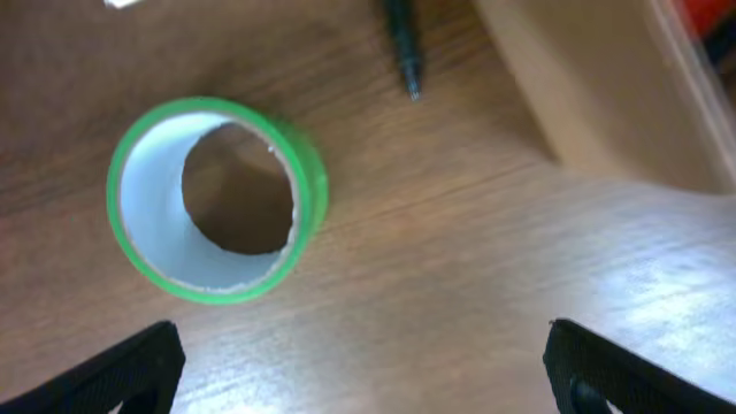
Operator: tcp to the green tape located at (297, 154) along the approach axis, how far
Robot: The green tape: 84 mm.
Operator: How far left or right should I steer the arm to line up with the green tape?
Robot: Best guess: 30 mm left.
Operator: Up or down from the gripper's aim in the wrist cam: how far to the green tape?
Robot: 22 mm up.
